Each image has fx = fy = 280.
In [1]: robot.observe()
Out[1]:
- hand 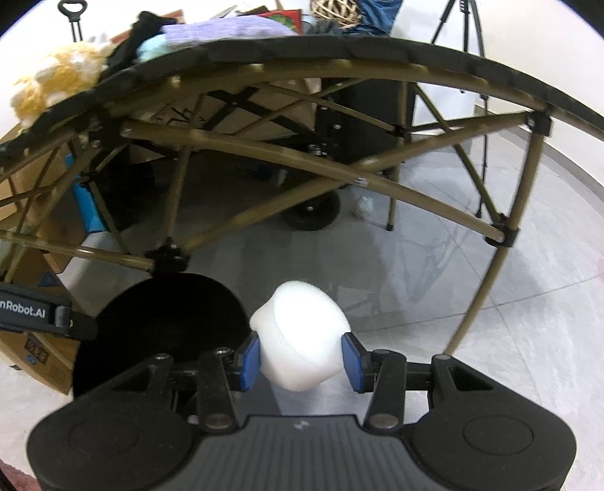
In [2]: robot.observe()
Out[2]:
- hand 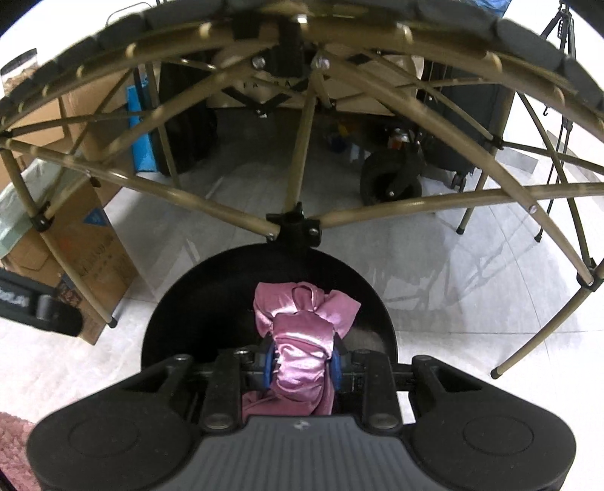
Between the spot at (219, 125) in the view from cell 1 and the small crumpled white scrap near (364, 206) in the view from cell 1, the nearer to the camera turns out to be the spot at (219, 125) in the view from cell 1.
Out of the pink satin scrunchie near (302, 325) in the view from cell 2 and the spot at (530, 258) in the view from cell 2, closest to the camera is the pink satin scrunchie near (302, 325) in the view from cell 2.
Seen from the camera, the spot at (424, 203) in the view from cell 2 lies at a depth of 20.9 cm.
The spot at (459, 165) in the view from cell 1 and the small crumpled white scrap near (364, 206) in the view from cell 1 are 70.6 cm apart.
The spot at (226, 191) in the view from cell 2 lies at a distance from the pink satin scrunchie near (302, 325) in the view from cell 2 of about 76.4 cm.
